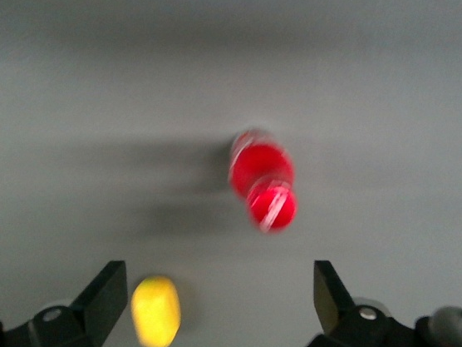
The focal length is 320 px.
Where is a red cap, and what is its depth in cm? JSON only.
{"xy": [272, 202], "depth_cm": 17.8}
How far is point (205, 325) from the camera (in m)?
0.390
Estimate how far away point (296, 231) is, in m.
0.372
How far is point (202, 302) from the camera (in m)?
0.384
